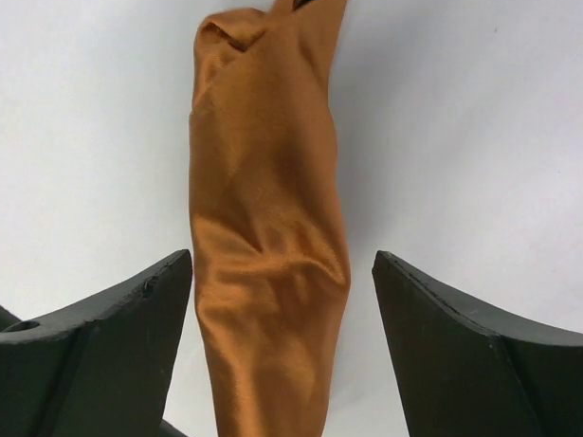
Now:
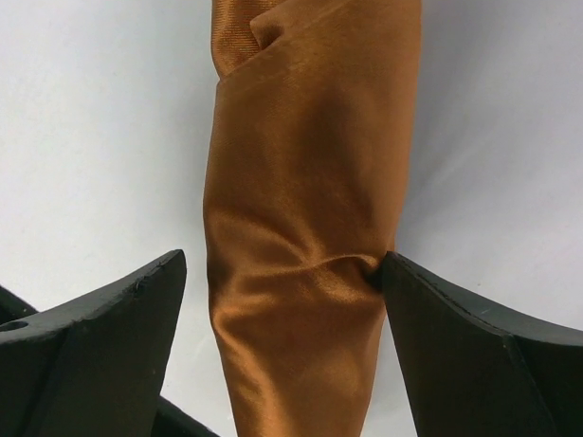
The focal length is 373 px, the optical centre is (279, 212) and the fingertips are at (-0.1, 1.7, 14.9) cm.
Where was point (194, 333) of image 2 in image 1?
[185, 345]
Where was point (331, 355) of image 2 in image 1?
[296, 350]
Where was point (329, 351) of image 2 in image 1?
[294, 345]
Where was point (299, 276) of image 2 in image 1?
[266, 278]
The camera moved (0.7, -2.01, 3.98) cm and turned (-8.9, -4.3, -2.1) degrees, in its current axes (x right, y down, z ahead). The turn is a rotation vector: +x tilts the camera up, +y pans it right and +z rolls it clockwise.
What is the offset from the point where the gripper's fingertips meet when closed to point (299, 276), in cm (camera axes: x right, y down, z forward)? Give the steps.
Same point in image 1: (266, 278)
Lens distortion: small
Corrected for the turn = (266, 278) rotated by (8.9, 4.3, 2.1) degrees = (293, 219)
Disparity in y = 219 − 276 = -57 px
Pixels from centre = 219 − 212 = 7 px
Depth = (focal length × move down − pixels from centre × move ahead) / disparity = (373 × (-2.01) − 7 × 3.98) / (-57) = (-749.73 − 27.86) / (-57) = -777.59 / (-57) = 13.6 cm
Right of the camera = (x − centre x) × depth / focal length = (299 − 279) × 13.6 / 373 = 0.7 cm
Down from the camera = (y − centre y) × depth / focal length = (276 − 212) × 13.6 / 373 = 2.3 cm
From the fingertips = (right, down, depth) − fingertips = (0.7, 2.3, 13.6) − (-0.1, 1.7, 14.9) = (0.8, 0.6, -1.3) cm
If I closed now, would that point be between the fingertips? yes
